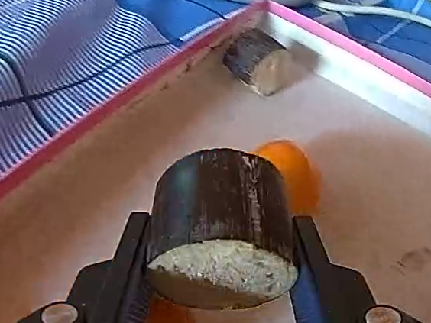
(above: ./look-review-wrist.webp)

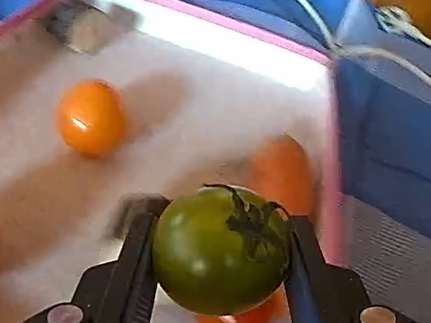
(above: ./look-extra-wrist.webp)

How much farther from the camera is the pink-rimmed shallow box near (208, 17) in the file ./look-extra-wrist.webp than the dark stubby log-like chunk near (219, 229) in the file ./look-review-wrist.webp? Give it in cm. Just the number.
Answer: 23.0
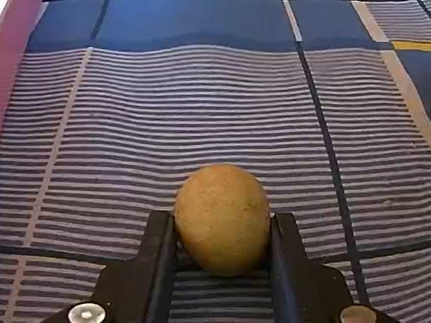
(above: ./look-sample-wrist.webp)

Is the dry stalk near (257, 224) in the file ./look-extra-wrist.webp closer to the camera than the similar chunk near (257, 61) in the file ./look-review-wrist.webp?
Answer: yes
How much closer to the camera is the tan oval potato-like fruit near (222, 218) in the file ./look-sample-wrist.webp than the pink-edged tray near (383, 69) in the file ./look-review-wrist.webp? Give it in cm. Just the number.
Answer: 17.0
